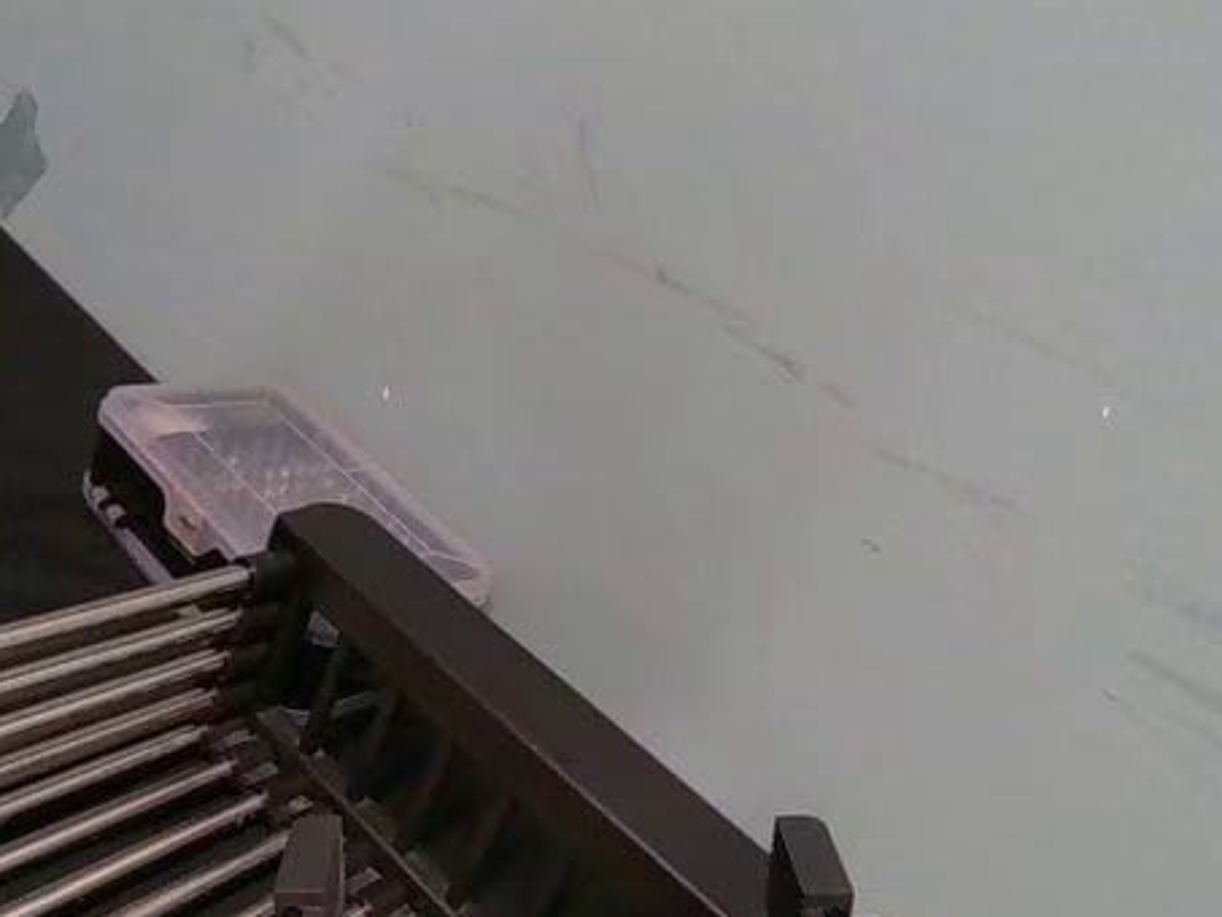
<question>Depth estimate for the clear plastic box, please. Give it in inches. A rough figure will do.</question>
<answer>16 inches or so.</answer>
